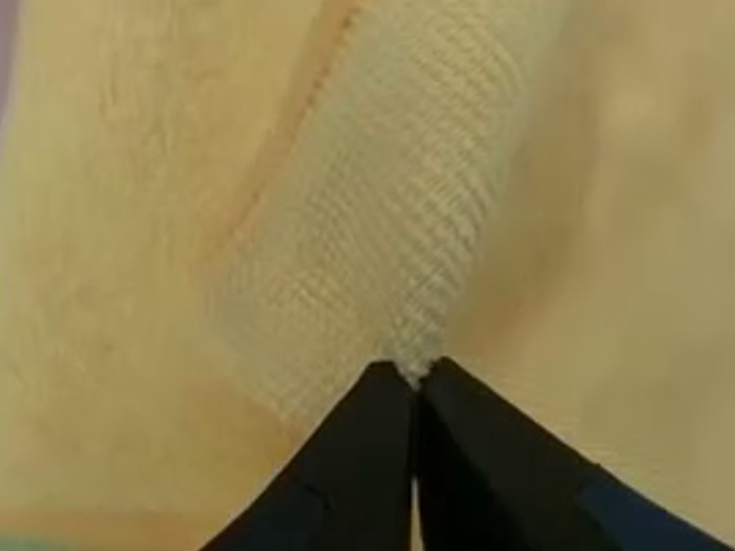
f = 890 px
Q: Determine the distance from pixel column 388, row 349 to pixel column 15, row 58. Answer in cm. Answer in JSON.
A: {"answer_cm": 8.9}
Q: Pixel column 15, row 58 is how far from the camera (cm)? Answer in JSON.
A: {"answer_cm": 15.3}
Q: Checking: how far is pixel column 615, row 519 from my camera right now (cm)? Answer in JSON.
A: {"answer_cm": 6.7}
